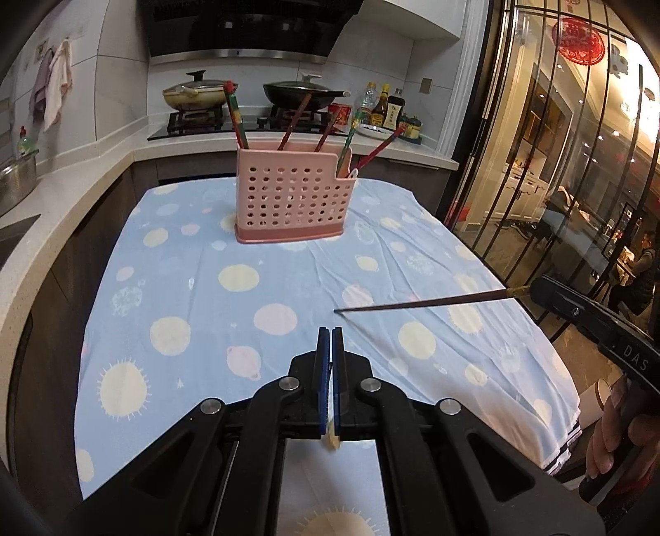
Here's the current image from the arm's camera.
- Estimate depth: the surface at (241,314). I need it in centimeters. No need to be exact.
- 27 centimeters.
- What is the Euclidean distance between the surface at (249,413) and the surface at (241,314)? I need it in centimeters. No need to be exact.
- It's about 22 centimeters.
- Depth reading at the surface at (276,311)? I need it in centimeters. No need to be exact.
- Around 28 centimeters.
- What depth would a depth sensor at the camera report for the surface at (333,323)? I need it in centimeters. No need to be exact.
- I'd estimate 29 centimeters.
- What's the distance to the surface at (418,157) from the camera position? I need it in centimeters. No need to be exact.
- It's roughly 93 centimeters from the lens.
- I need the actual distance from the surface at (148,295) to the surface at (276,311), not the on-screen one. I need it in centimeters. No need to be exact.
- roughly 17 centimeters
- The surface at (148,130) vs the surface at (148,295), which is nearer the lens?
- The surface at (148,295) is closest.
